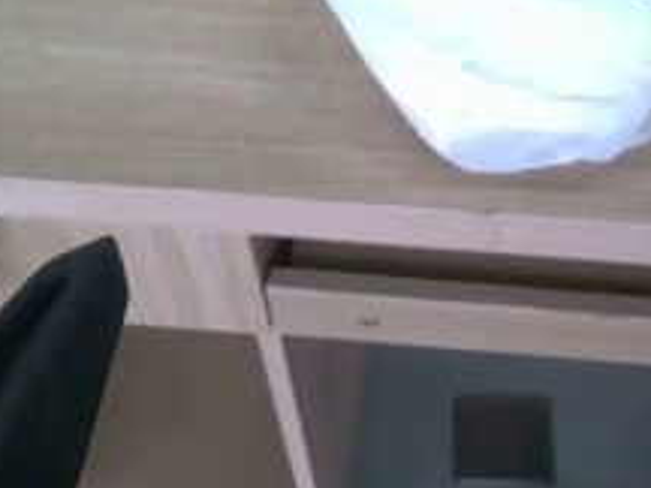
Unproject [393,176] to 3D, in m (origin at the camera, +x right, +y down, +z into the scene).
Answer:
(0.032, -0.030, 0.451)

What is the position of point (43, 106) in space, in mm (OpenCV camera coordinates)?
(-131, -64, 487)

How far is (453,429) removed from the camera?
3.812ft

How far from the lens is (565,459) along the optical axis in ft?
3.696

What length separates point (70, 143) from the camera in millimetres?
473

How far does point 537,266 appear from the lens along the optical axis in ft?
1.756

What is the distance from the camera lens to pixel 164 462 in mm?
1024

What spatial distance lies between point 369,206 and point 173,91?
11.8 centimetres

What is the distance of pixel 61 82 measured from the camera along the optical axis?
0.496m

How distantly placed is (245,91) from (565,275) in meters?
0.197

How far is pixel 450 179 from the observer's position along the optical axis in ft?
1.475

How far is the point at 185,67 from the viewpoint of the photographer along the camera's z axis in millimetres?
500

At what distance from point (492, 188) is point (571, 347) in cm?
15.1

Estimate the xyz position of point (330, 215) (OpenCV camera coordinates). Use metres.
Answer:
(0.004, -0.012, 0.451)

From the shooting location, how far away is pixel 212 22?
519 millimetres

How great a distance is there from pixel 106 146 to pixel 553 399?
2.717 ft

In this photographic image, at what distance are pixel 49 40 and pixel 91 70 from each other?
3.3cm
